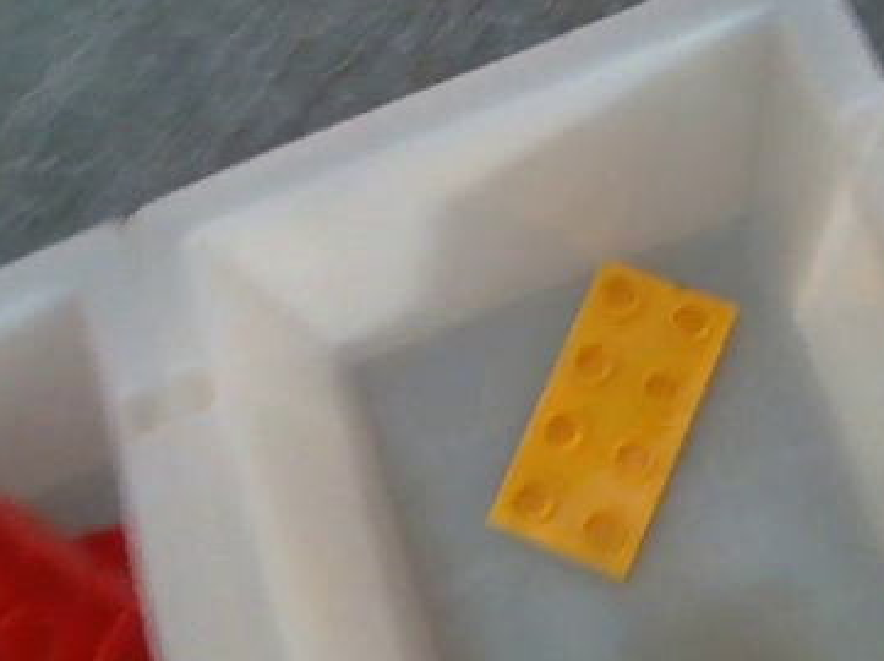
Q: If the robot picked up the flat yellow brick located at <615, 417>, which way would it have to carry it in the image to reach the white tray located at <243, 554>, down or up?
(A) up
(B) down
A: (B) down
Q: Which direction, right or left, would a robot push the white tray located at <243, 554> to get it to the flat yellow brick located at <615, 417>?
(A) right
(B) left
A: (A) right
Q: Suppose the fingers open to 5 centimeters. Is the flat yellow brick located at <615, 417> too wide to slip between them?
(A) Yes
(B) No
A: (B) No
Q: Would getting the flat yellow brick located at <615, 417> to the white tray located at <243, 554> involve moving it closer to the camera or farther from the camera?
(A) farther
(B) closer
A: (B) closer
